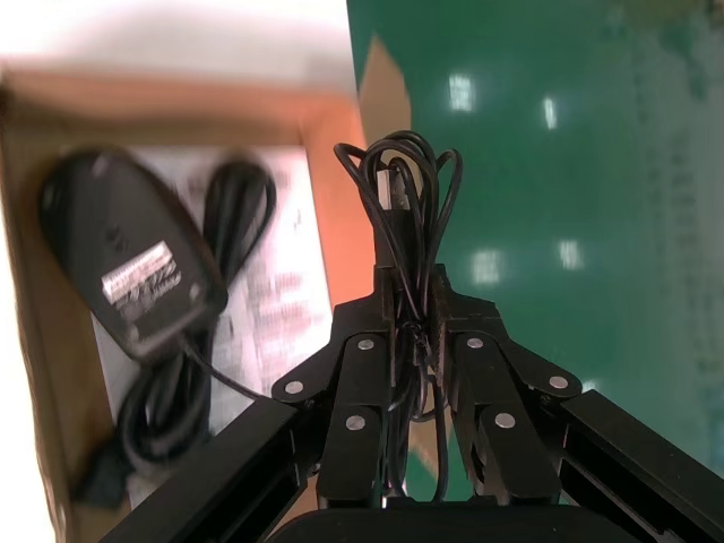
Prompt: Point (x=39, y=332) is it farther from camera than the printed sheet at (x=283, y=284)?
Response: no

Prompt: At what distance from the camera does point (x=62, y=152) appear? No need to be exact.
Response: about 264 millimetres

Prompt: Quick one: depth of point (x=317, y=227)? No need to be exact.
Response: about 374 millimetres

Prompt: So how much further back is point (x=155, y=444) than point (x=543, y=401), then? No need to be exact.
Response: about 182 millimetres

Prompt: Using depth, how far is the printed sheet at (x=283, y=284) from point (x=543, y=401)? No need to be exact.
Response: about 271 millimetres

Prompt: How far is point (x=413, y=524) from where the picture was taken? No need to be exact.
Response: about 64 millimetres

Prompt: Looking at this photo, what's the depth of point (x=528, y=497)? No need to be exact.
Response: about 71 millimetres

